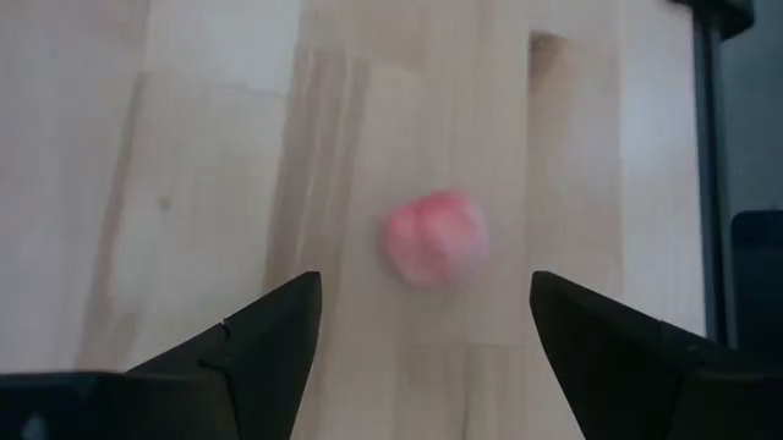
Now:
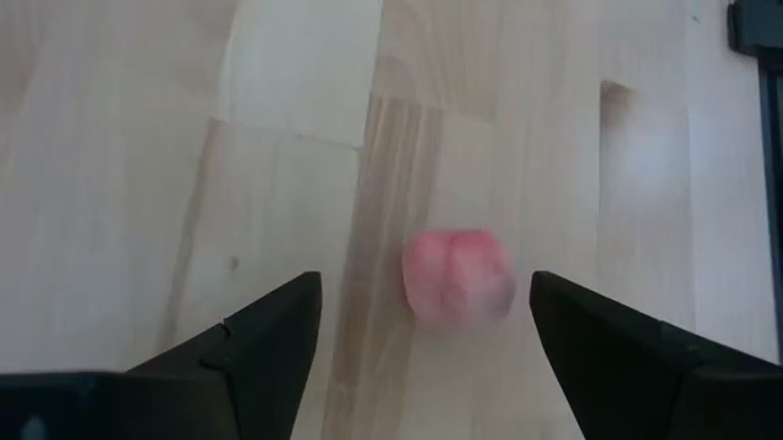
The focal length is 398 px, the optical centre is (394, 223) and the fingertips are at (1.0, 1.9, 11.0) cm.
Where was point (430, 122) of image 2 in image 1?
[356, 73]
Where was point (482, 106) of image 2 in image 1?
[408, 56]
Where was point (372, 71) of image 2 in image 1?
[298, 23]
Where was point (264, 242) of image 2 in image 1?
[194, 183]
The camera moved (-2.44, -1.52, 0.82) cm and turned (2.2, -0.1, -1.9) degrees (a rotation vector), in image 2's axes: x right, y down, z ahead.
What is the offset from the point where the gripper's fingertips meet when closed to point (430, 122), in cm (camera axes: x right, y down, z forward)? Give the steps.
Same point in image 1: (356, 73)
Lens distortion: small
Without the rotation = (356, 73) rotated by (-2.2, 0.1, 1.9) degrees = (362, 89)
Disparity in x = 362 - 430 = -68 px
Pixels from centre = 362 - 394 = -32 px
Depth = (focal length * move right - pixels from centre * move ahead) / disparity = (398 * (-2.44) - (-32) * 0.82) / (-68) = (-971.12 - (-26.24)) / (-68) = -944.88 / (-68) = 13.9 cm
Right of the camera = (x - centre x) * depth / focal length = (430 - 394) * 13.9 / 398 = 1.3 cm
Down from the camera = (y - centre y) * depth / focal length = (122 - 223) * 13.9 / 398 = -3.5 cm
From the fingertips = (right, down, depth) - fingertips = (1.3, -3.5, 13.9) - (1.0, 1.9, 11.0) = (0.3, -5.4, 2.9) cm
Between the fingers? no
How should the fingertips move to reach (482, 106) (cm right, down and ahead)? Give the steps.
Same point in image 1: (408, 56)
Lens distortion: small
Without the rotation = (408, 56) rotated by (-2.2, 0.1, 1.9) degrees = (414, 74)
Disparity in x = 414 - 482 = -68 px
Pixels from centre = 414 - 394 = 20 px
Depth = (focal length * move right - pixels from centre * move ahead) / disparity = (398 * (-2.44) - 20 * 0.82) / (-68) = (-971.12 - 16.4) / (-68) = -987.52 / (-68) = 14.5 cm
Right of the camera = (x - centre x) * depth / focal length = (482 - 394) * 14.5 / 398 = 3.2 cm
Down from the camera = (y - centre y) * depth / focal length = (106 - 223) * 14.5 / 398 = -4.3 cm
From the fingertips = (right, down, depth) - fingertips = (3.2, -4.3, 14.5) - (1.0, 1.9, 11.0) = (2.2, -6.2, 3.5) cm
Between the fingers? no
